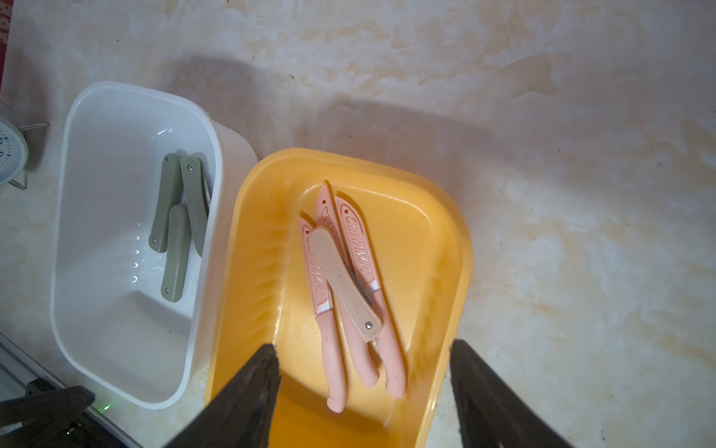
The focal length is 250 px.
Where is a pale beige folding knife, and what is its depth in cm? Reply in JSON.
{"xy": [345, 283], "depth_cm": 23.2}
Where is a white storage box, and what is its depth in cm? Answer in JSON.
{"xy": [115, 154], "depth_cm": 25.3}
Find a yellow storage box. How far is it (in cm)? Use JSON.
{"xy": [423, 248], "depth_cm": 21.7}
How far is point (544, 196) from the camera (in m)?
0.19
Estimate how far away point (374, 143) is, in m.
0.22
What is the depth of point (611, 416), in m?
0.19
